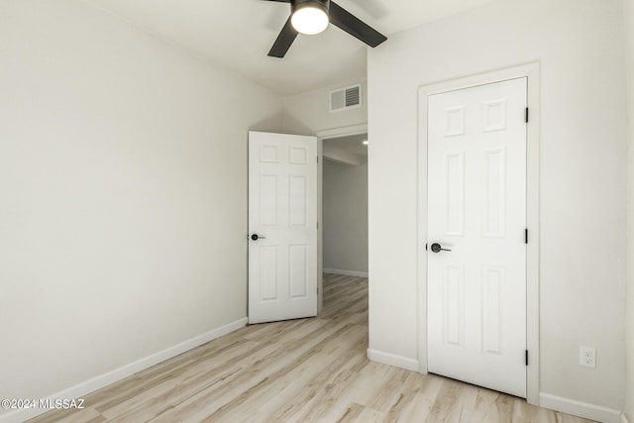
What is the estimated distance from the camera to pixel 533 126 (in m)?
2.02

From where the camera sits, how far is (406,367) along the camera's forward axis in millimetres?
2473

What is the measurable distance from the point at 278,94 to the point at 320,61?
101cm

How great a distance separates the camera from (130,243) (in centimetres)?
241

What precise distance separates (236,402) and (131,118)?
7.27 ft

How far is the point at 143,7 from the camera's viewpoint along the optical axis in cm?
225

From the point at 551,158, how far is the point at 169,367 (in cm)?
318

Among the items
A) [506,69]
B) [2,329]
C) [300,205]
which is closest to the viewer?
[2,329]

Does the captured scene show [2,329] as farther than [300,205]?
No

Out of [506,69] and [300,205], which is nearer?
[506,69]

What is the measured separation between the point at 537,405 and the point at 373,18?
291 cm

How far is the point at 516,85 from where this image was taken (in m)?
2.07

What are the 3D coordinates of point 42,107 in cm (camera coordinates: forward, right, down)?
(194, -172, -65)

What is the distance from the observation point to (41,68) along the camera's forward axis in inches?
76.3

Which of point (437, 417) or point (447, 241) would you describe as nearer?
point (437, 417)

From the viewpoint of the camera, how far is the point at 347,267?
21.2 ft

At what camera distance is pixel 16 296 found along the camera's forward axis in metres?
1.83

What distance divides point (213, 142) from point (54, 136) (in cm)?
130

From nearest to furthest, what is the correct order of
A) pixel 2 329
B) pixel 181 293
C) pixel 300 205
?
pixel 2 329
pixel 181 293
pixel 300 205

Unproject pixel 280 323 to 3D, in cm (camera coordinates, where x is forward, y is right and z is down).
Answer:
(352, -41, 127)

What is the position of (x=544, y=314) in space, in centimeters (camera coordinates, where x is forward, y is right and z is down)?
(200, 147, 66)

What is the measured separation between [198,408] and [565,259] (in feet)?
8.19

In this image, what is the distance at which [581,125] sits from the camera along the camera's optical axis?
189 centimetres
